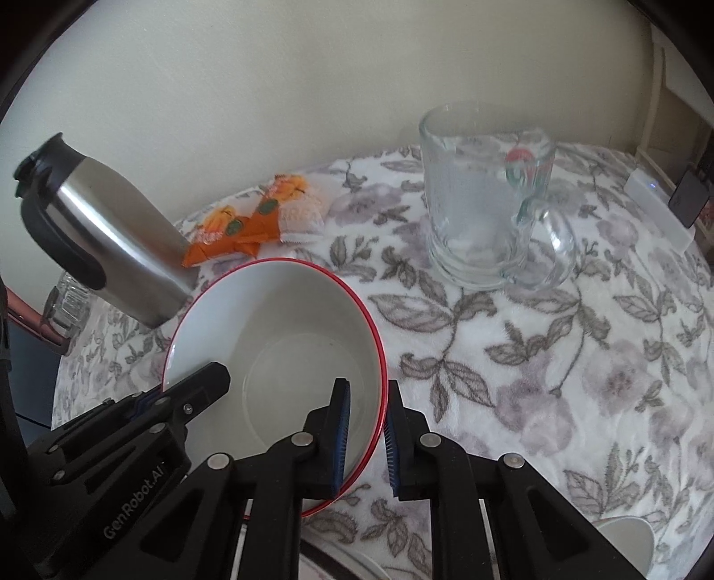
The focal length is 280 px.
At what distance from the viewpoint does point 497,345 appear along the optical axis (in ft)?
0.57

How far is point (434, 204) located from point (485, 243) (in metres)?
0.04

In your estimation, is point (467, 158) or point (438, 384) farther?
point (438, 384)

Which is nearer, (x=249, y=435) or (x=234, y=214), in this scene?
(x=249, y=435)

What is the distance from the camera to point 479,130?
0.29 meters

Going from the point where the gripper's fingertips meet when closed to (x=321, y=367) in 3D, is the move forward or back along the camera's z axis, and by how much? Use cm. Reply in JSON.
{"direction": "forward", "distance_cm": 2.4}

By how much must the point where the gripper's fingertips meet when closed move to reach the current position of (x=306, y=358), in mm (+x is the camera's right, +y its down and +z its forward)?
(-34, -11, 28)

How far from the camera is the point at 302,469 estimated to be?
0.07 metres

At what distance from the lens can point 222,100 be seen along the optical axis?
0.24 meters

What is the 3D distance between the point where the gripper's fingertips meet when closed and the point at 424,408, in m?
0.06

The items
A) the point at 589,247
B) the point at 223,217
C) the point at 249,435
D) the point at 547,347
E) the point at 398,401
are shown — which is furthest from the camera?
the point at 223,217

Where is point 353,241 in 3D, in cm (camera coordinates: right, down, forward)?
(-0.8, -6.6, 24.2)

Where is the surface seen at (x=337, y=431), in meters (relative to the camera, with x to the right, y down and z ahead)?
(-0.008, 0.038, 0.083)

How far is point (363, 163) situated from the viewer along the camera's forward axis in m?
0.30

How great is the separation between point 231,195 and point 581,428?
1.715 feet

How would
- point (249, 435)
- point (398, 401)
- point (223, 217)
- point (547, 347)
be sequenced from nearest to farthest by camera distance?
1. point (398, 401)
2. point (249, 435)
3. point (547, 347)
4. point (223, 217)

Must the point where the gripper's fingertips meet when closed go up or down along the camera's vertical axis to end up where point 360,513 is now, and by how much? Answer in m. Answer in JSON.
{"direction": "down", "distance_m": 0.095}

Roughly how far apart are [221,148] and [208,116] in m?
0.06

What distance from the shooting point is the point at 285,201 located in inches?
9.39

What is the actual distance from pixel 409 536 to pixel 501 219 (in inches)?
7.93

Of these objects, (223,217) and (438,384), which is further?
(223,217)

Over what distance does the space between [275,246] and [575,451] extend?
0.31 m

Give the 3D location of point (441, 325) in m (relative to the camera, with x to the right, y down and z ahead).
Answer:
(0.056, 0.007, 0.189)

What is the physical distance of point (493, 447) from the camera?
14.6 centimetres

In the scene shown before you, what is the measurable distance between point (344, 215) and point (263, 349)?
0.16m

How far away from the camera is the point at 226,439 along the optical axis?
0.13 m

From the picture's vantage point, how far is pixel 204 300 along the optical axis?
0.410 feet
